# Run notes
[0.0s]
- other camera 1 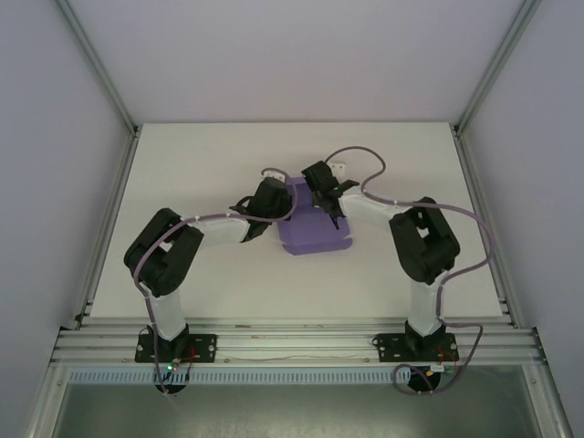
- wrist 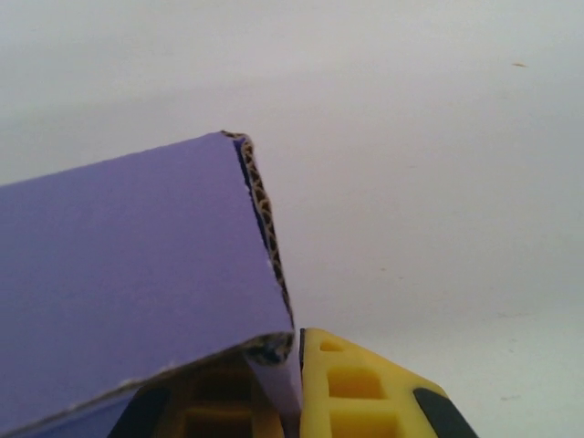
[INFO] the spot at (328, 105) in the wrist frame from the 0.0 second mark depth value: 179 mm
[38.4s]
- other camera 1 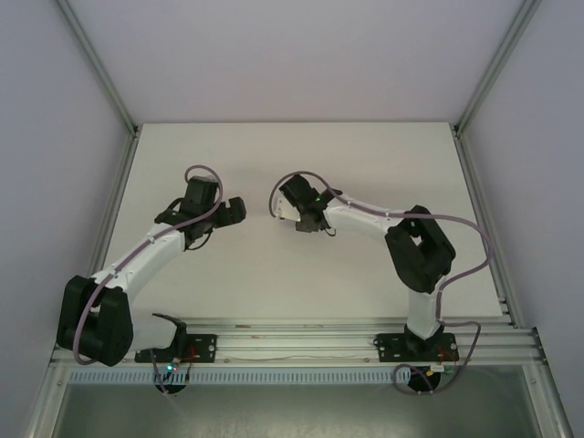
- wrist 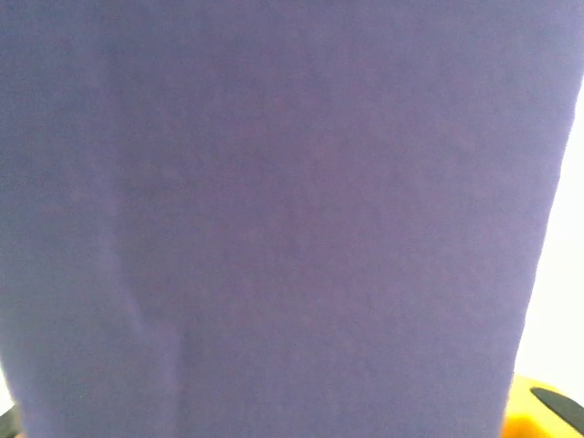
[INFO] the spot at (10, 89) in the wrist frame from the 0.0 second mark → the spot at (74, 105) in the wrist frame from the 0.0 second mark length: 34 mm
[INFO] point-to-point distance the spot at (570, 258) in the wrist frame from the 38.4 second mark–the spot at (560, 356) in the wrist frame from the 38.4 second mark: 120 mm
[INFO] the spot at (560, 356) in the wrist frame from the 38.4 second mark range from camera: 353 mm
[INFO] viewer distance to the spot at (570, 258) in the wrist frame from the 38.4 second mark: 300 mm
